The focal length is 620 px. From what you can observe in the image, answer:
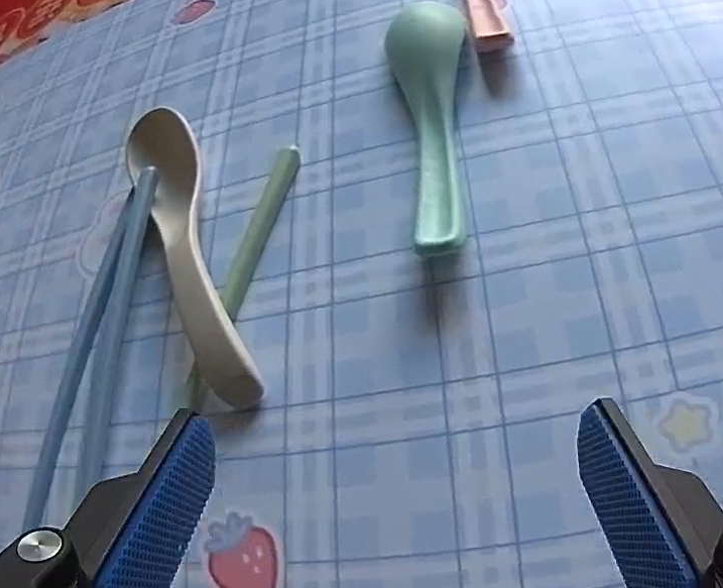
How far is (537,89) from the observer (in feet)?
0.741

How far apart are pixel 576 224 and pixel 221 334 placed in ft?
0.392

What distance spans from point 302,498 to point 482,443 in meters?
0.056

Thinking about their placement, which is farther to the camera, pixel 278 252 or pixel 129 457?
pixel 278 252

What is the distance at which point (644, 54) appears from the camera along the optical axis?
0.714 ft

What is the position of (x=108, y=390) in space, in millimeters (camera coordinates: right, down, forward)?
(-96, 37, 221)

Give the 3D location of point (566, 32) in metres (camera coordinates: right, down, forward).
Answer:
(0.086, -0.110, 0.237)

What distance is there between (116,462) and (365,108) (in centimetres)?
17.0

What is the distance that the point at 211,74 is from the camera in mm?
301

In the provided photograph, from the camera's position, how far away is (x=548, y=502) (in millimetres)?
155

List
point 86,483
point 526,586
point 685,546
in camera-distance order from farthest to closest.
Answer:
point 86,483
point 526,586
point 685,546

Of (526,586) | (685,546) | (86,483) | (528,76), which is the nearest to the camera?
(685,546)

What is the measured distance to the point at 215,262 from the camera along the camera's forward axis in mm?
235

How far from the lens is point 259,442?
7.56 inches

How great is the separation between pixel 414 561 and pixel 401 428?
40mm

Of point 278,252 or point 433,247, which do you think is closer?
point 433,247

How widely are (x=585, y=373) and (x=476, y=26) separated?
0.497 ft

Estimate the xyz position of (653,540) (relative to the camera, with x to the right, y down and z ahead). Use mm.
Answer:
(42, 36, 78)

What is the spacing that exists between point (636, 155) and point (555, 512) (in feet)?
0.405

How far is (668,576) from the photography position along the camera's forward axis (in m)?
0.072

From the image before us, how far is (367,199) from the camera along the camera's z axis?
0.226 m

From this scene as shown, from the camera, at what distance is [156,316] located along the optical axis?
9.11 inches

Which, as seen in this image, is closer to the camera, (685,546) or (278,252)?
(685,546)
